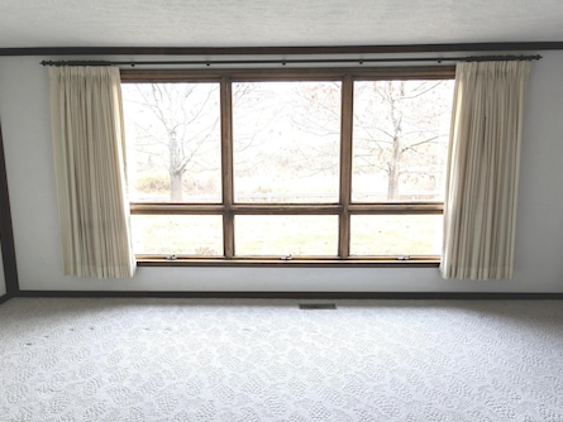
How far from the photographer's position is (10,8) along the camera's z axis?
295cm

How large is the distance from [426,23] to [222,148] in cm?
207

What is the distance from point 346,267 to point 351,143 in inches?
48.2

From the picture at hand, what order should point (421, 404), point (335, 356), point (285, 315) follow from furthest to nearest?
point (285, 315) > point (335, 356) > point (421, 404)

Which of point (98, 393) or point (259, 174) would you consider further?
point (259, 174)

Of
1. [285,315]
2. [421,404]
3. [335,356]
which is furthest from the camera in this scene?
[285,315]

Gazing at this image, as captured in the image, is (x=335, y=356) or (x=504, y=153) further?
(x=504, y=153)

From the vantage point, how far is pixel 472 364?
3229mm

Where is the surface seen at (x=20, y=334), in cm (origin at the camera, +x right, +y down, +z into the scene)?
(-221, 104, 367)

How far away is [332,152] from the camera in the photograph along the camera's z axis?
175 inches

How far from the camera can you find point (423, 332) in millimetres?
3764

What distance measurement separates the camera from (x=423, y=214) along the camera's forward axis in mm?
4483

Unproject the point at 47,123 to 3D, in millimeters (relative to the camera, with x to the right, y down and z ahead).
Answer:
(-2260, -845, 4294)

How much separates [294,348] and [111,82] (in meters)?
2.89

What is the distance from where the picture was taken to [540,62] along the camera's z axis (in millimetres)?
4236

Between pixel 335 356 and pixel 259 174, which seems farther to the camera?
pixel 259 174

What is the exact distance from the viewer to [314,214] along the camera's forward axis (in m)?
4.51

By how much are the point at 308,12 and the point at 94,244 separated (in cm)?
288

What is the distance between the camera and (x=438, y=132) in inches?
174

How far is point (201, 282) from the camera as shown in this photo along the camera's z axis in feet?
14.9

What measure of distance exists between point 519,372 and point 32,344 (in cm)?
367

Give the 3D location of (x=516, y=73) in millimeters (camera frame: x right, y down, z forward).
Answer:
(2109, -1226, 4167)

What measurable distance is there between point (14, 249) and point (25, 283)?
0.37 m
